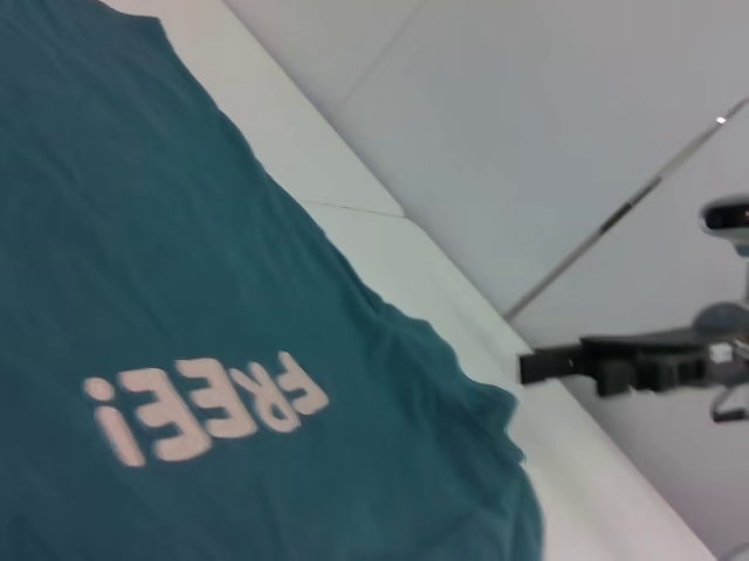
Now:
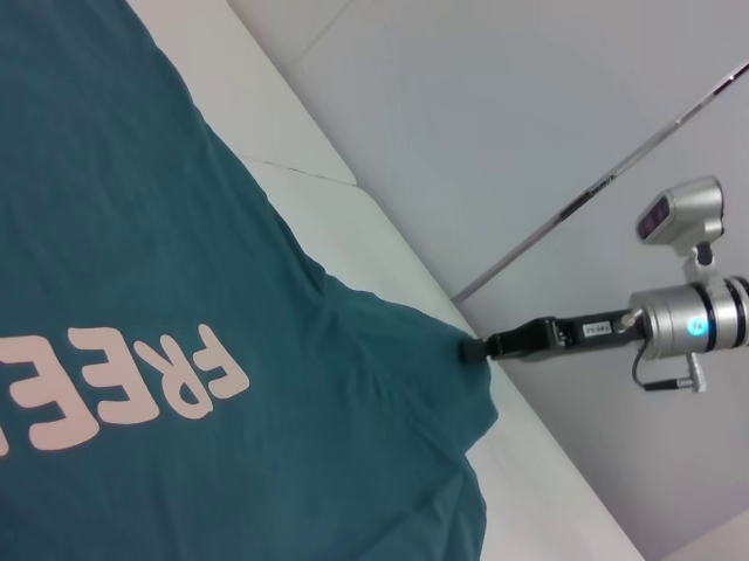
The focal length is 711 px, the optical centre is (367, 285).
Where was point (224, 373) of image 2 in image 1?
[305, 392]
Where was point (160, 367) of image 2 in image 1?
[253, 389]
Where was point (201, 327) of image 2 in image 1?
[282, 354]
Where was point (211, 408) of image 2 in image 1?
[297, 422]
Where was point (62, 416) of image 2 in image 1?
[180, 433]
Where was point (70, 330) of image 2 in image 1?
[177, 361]
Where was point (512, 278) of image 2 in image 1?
[560, 292]
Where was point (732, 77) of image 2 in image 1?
out of view
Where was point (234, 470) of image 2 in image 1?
[322, 475]
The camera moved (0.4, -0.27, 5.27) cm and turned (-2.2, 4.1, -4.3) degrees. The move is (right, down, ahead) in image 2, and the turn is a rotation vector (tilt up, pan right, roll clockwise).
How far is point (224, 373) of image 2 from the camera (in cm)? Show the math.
In image 1: (305, 392)
Lens distortion: small
With the camera's turn undone = (305, 392) rotated by (2.2, -4.1, 4.3) degrees = (247, 358)
Parallax in x = 247 - 224 = 23 px
Pixels from centre = 247 - 367 = -120 px
Depth = (focal length * move right - pixels from centre * move ahead) / parallax = (711 * 0.4 - (-120) * 5.27) / 23 = (284.4 - (-632.4)) / 23 = 916.8 / 23 = 39.9 cm
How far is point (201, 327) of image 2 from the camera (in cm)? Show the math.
In image 1: (282, 354)
Lens distortion: small
With the camera's turn undone = (282, 354) rotated by (2.2, -4.1, 4.3) degrees = (226, 319)
Parallax in x = 226 - 201 = 25 px
Pixels from centre = 226 - 367 = -141 px
Depth = (focal length * move right - pixels from centre * move ahead) / parallax = (711 * 0.4 - (-141) * 5.27) / 25 = (284.4 - (-743.07)) / 25 = 1027.47 / 25 = 41.1 cm
